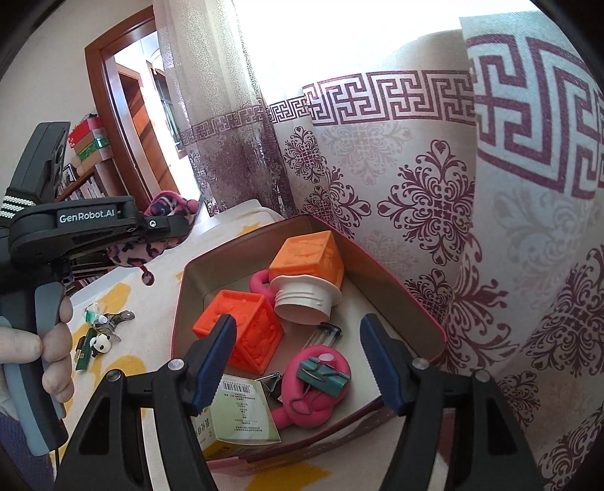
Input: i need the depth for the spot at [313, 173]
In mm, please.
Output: Looks like 535 mm.
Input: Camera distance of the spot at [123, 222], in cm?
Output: I'd estimate 10.0 cm.
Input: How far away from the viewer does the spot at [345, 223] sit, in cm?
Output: Approximately 28.2 cm.
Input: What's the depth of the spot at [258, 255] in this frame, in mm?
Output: The spot at [258, 255] sits about 306 mm away.
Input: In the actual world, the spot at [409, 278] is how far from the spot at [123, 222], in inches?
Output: roughly 12.4 in
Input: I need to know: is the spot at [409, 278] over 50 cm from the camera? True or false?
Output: false
